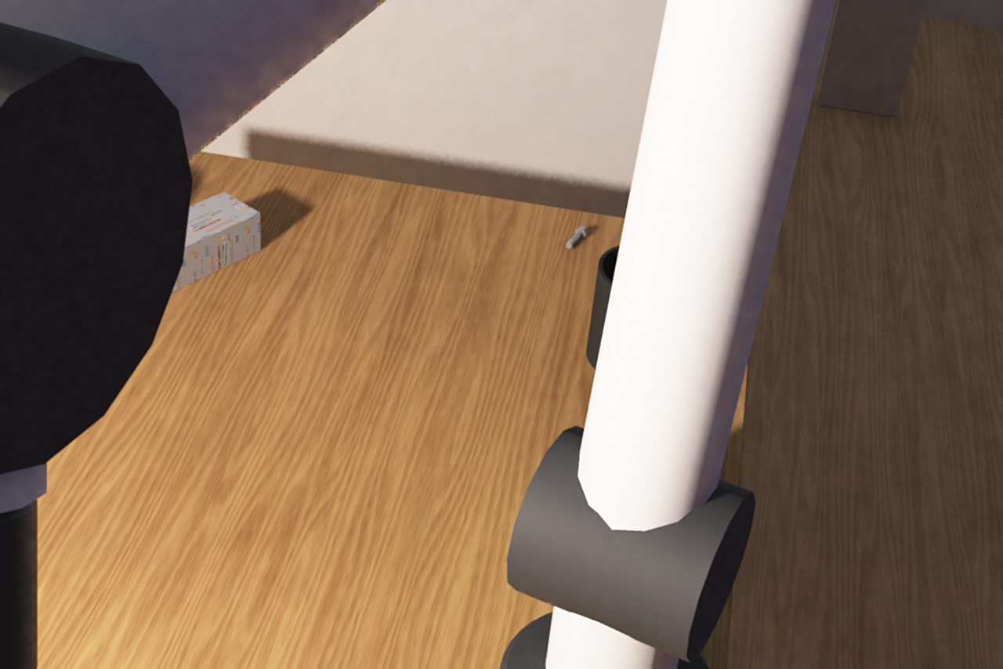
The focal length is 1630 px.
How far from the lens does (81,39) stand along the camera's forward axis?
37.9cm

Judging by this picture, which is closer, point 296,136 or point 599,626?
point 599,626

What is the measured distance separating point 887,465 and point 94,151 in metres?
1.95

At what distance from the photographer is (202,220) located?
1.34m

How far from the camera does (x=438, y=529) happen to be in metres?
1.11

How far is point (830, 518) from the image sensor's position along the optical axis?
2.10m

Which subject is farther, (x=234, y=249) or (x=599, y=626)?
(x=234, y=249)

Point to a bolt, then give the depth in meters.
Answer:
(578, 235), 1.429 meters

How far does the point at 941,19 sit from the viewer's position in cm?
345.4

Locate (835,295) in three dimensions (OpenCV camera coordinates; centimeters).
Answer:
(52.1, -6.0, 253.9)

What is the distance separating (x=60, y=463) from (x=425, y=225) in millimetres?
426

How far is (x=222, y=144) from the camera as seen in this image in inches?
71.00

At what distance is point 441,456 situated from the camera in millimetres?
1178

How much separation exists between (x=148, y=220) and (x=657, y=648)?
22.14 inches

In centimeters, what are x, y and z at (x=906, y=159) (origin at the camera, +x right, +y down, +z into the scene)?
(72.7, -31.5, 292.7)

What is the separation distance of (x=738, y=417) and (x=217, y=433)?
392mm

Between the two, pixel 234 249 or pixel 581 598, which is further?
pixel 234 249

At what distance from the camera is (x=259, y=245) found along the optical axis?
4.511 ft
